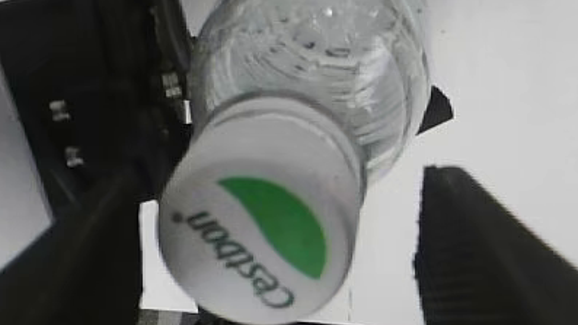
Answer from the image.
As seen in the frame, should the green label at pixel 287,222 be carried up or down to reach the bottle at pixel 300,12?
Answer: Up.
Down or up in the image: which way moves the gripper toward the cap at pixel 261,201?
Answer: Up.
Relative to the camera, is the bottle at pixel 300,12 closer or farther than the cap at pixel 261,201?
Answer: Farther.
